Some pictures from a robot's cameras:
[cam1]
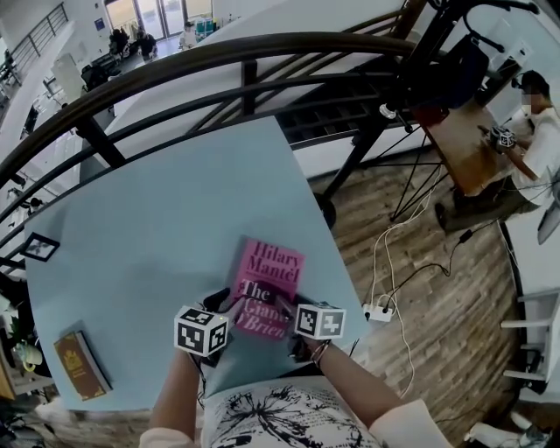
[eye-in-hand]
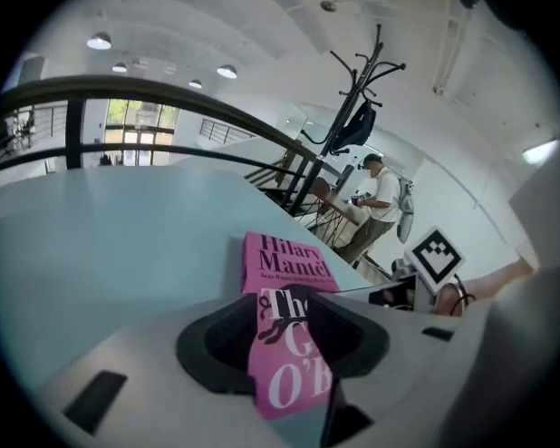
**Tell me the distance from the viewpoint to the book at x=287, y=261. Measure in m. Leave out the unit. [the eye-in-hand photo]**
0.221

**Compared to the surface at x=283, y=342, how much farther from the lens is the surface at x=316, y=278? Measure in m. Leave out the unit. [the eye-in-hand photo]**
0.101

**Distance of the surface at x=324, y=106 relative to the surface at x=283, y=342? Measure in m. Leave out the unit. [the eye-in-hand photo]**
3.767

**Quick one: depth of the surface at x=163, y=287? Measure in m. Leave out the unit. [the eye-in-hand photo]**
0.128

